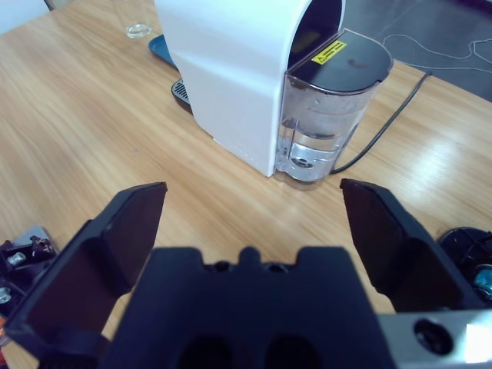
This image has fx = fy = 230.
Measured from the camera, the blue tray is 21.0 in away.
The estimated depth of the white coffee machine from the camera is 8.5 in.
